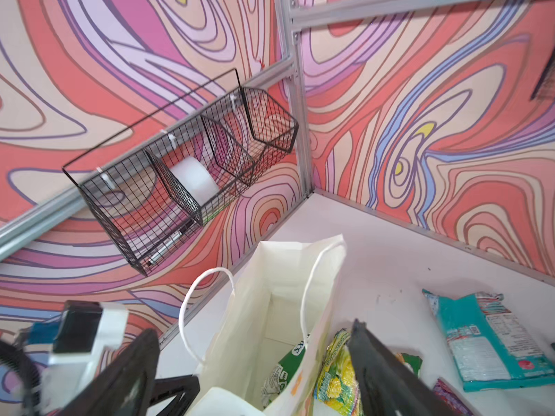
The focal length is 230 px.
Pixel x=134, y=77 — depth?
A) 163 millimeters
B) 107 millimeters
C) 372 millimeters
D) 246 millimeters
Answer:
C)
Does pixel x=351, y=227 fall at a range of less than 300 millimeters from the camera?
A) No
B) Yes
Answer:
A)
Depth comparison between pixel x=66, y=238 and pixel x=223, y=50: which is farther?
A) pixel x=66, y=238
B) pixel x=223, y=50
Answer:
B)
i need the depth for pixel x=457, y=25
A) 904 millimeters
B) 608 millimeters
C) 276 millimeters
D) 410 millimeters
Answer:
D)
